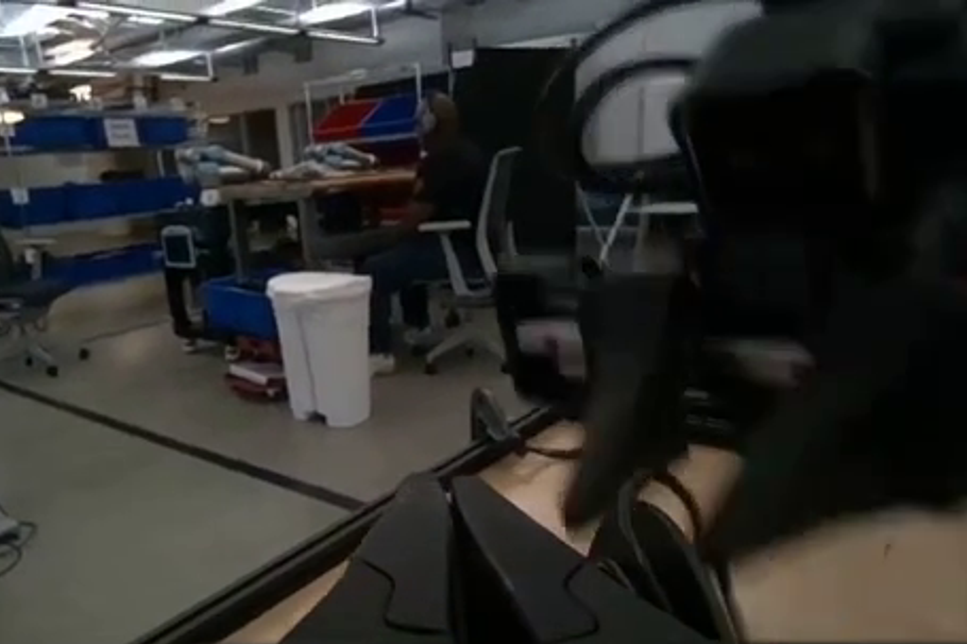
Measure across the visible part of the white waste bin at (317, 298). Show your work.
Physical size ≈ 36.5 cm
Edge pixels: (283, 349), (366, 349)
Size in pixels = 366 - 283 = 83 px
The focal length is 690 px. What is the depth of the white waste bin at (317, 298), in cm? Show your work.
Depth = focal length · physical size / size in pixels = 690 · 36.5 / 83 = 303.4 cm
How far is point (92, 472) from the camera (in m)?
2.725
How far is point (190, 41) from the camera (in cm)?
563.9
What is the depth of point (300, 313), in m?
2.879
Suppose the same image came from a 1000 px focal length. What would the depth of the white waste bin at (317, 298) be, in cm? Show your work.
Depth = focal length · physical size / size in pixels = 1000 · 36.5 / 83 = 439.8 cm
